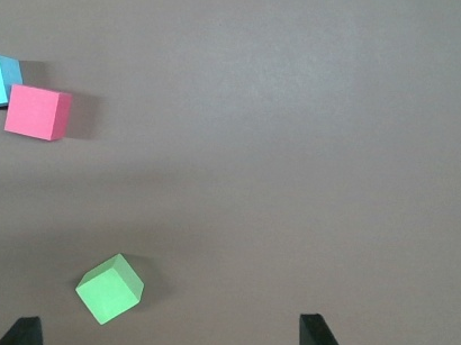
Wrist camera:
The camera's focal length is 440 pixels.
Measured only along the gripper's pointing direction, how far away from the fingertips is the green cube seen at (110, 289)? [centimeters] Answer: 38.0 cm
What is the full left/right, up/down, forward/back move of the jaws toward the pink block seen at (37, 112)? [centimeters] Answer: 18.7 cm left, 7.7 cm up and 38.3 cm forward
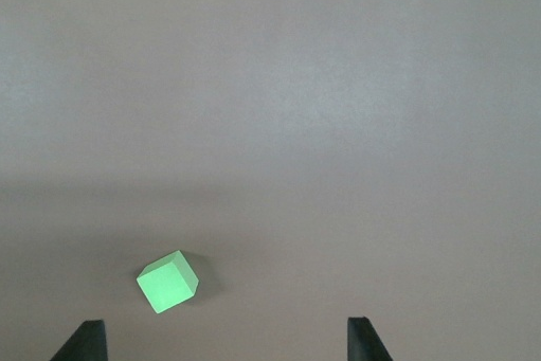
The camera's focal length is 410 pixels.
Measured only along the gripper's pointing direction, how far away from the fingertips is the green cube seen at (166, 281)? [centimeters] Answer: 39.7 cm
